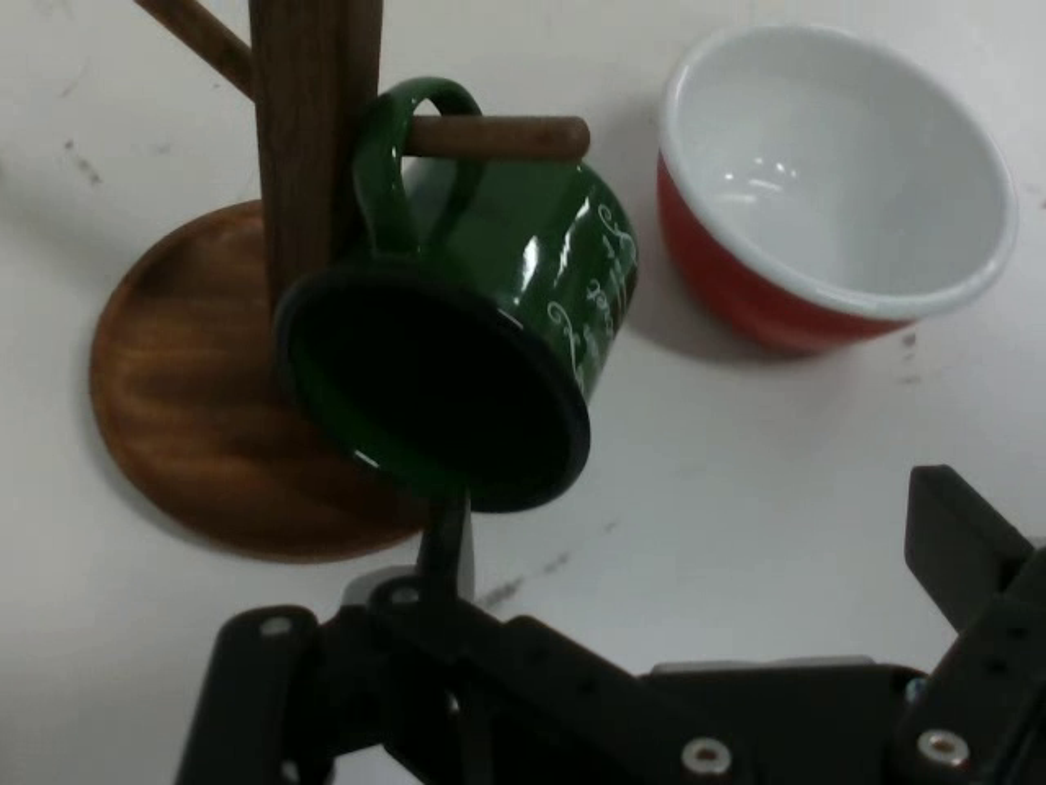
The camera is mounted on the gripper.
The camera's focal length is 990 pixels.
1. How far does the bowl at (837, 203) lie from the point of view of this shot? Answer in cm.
Close to 44.6 cm.
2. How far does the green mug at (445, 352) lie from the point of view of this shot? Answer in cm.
Close to 32.4 cm.
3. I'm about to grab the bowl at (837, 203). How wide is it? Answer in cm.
About 14.3 cm.
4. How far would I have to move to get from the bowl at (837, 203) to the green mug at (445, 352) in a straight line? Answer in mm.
The distance is about 218 mm.
